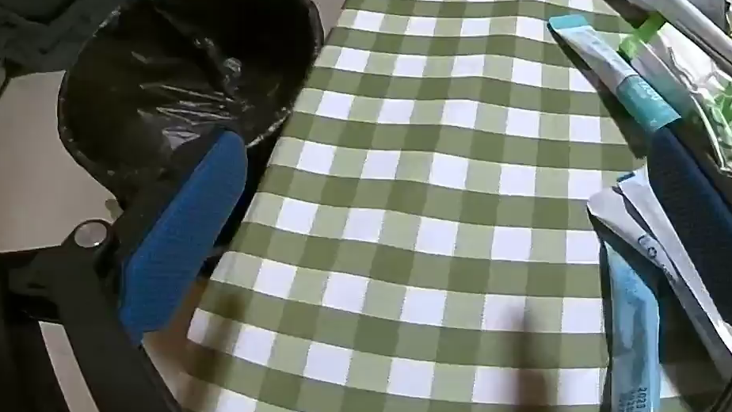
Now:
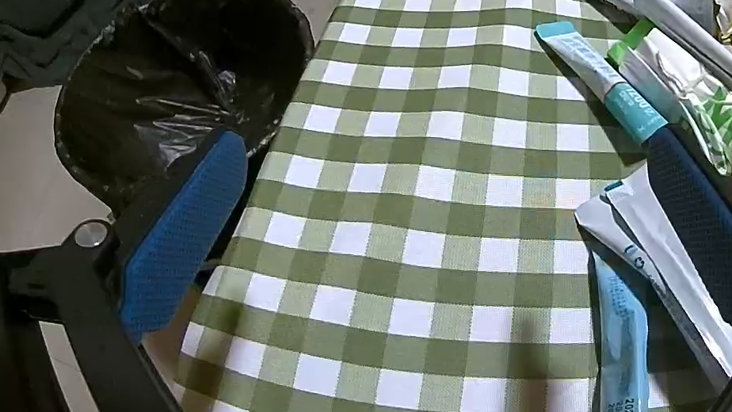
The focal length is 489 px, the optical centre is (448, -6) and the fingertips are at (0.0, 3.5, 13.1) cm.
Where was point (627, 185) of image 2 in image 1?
[638, 176]
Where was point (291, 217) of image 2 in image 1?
[303, 203]
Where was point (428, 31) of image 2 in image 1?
[442, 20]
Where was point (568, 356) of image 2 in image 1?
[579, 346]
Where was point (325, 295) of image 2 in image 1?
[337, 282]
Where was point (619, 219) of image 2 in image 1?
[631, 210]
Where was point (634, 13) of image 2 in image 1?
[646, 8]
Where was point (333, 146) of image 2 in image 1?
[347, 133]
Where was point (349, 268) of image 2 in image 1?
[362, 255]
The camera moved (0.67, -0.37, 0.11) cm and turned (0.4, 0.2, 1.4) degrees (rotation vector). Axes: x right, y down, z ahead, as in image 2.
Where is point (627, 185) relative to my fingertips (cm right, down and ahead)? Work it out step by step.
Match in image 1: (638, 176)
Lens distortion: too large to triangulate
Depth ~ 17.6 cm
Right of the camera ~ 7.2 cm
Down from the camera ~ 7.6 cm
From the fingertips = (right, down, depth) - fingertips = (7.2, 7.6, 17.6) - (0.0, 3.5, 13.1) = (7.2, 4.1, 4.5) cm
Is that point where the fingertips would close? no
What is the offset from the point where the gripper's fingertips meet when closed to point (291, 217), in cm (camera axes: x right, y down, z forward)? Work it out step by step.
Match in image 1: (303, 203)
Lens distortion: too large to triangulate
Depth ~ 17.7 cm
Right of the camera ~ -6.4 cm
Down from the camera ~ 9.1 cm
From the fingertips = (right, down, depth) - fingertips = (-6.4, 9.1, 17.7) - (0.0, 3.5, 13.1) = (-6.4, 5.6, 4.6) cm
Is that point where the fingertips would close? no
